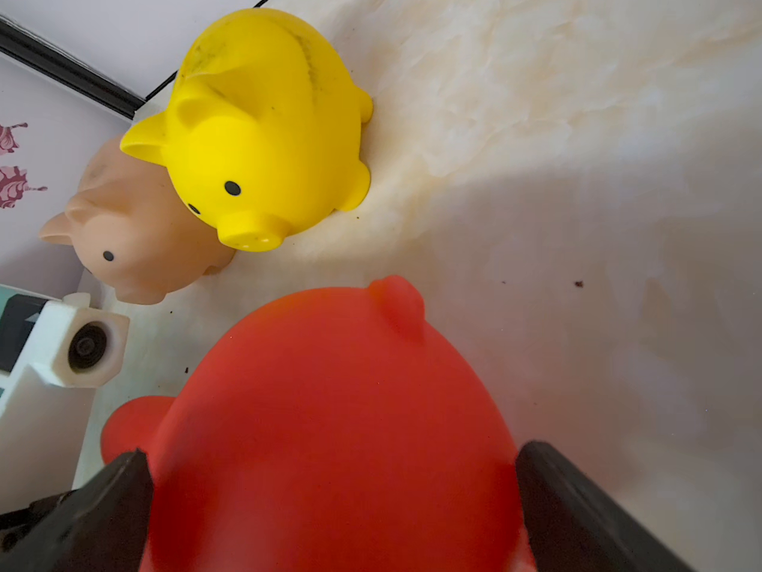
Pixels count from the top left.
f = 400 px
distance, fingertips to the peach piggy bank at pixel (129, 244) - 216 millimeters
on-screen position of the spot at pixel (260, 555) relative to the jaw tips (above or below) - below
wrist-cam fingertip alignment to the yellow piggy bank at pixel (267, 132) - 31 millimeters left / 49 millimeters up
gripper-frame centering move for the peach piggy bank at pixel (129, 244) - 134 millimeters left / 29 millimeters down
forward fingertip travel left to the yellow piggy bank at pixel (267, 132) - 116 millimeters
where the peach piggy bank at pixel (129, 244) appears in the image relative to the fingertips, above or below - above
